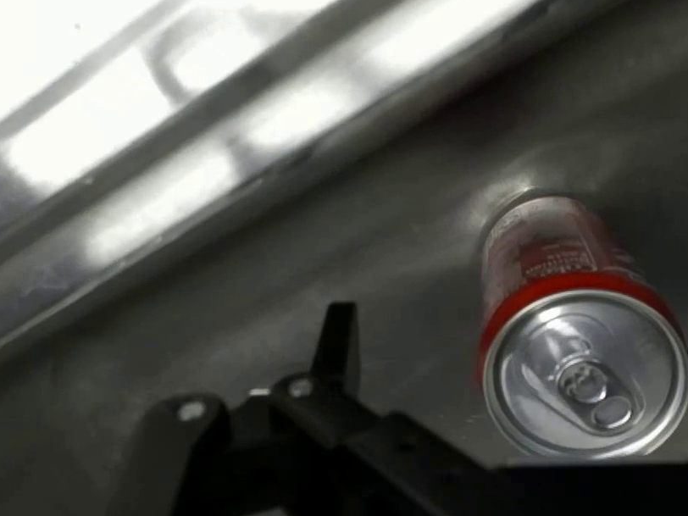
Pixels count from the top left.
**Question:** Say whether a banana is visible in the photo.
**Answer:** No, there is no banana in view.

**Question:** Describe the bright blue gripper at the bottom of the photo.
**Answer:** The gripper at the bottom is black, not bright blue.

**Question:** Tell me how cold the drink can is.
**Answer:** Can't tell its temperature from a photo.

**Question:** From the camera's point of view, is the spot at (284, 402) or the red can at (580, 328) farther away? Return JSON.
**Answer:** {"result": "red can at (580, 328)"}

